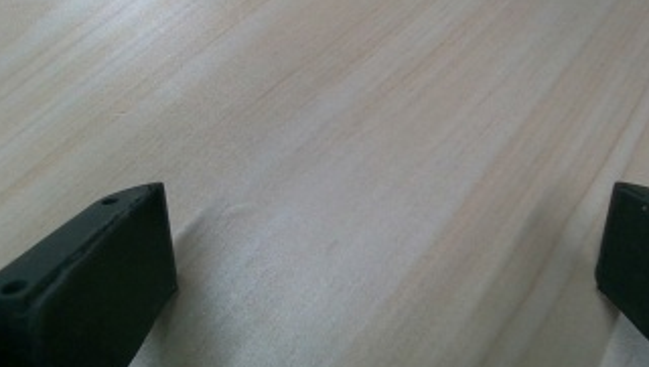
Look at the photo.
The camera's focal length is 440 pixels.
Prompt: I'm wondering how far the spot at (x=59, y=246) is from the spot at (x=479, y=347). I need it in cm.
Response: 8.3 cm

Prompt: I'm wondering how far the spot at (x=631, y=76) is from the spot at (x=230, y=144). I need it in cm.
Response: 11.6 cm

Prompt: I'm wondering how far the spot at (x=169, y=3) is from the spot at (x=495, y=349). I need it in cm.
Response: 13.6 cm

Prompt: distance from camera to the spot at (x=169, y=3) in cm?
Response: 14.0 cm

